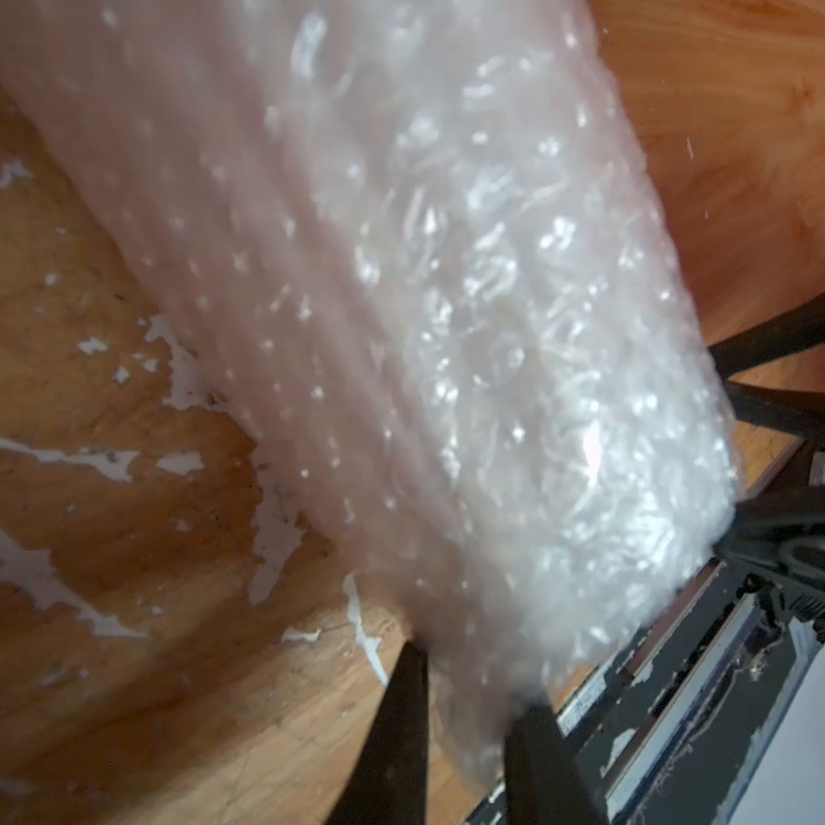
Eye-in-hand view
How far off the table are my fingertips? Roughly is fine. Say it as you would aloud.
Five centimetres.
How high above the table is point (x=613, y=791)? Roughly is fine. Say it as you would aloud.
Zero centimetres.
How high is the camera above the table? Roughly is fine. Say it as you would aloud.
Thirteen centimetres.
